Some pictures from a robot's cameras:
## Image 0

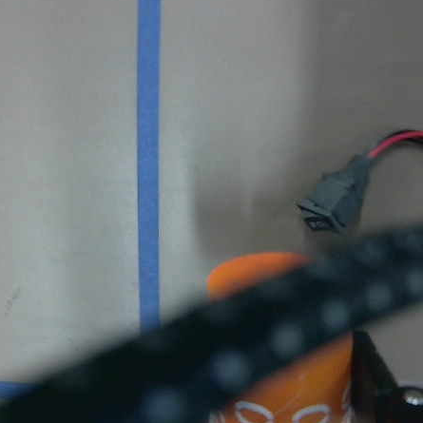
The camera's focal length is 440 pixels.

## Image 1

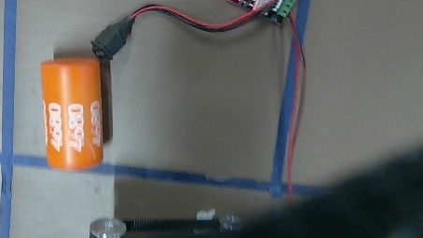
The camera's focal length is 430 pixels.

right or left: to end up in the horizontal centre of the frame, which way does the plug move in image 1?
right
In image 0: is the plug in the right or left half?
right
